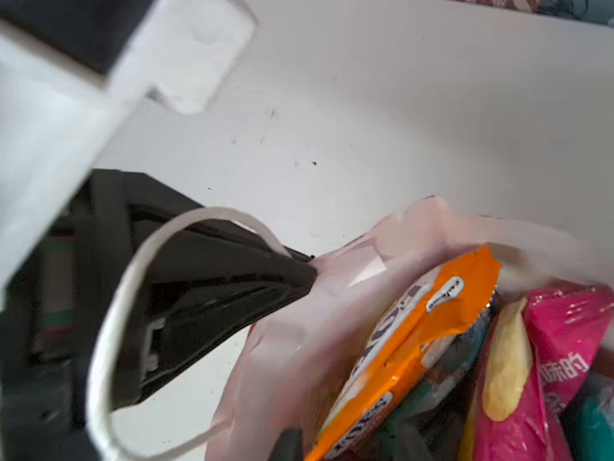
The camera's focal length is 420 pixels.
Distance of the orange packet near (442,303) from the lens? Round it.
8in
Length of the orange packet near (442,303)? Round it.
4in
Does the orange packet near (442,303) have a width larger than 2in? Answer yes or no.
No
